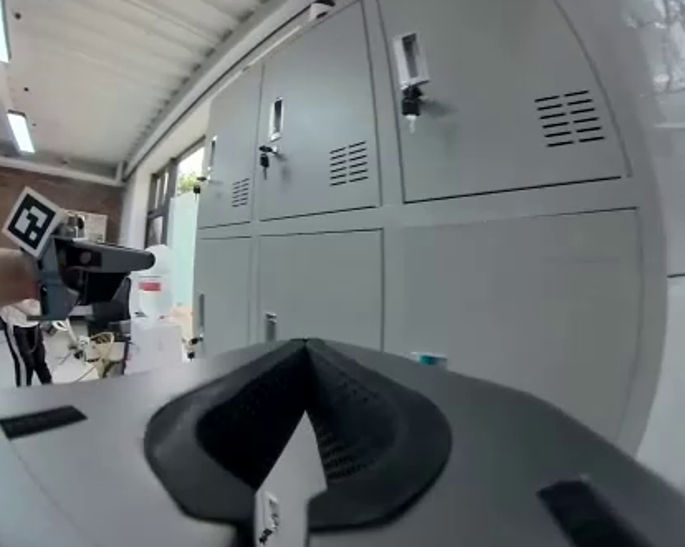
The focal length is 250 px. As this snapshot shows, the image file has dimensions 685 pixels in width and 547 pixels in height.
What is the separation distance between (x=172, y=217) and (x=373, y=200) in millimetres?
3141

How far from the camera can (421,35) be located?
0.855ft

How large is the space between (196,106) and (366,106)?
2.19 meters

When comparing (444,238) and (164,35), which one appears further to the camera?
(164,35)

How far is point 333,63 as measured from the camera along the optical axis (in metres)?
0.35

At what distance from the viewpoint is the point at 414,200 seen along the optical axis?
0.989ft

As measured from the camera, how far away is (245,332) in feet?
1.67

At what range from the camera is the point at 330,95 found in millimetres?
359

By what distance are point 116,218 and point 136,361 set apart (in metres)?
3.44

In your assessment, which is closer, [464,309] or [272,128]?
[464,309]

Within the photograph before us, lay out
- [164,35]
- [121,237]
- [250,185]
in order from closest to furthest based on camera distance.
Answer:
1. [250,185]
2. [164,35]
3. [121,237]

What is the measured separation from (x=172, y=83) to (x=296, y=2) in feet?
5.03

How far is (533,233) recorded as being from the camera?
23.0 centimetres

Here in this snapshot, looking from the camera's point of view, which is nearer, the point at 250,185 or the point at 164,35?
the point at 250,185

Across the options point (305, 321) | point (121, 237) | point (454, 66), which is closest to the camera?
point (454, 66)

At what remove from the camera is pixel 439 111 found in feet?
0.88

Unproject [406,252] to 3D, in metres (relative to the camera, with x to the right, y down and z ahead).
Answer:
(0.079, -0.025, 0.310)

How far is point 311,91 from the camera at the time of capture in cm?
38.0

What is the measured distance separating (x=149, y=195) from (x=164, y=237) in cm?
112.0

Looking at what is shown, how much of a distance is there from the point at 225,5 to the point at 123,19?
0.78m

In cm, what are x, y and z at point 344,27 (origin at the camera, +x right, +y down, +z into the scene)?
(2.2, -45.0, 32.7)

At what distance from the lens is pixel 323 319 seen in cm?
39.0

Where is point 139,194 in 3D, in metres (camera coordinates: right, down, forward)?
(-3.091, -1.093, 2.934)
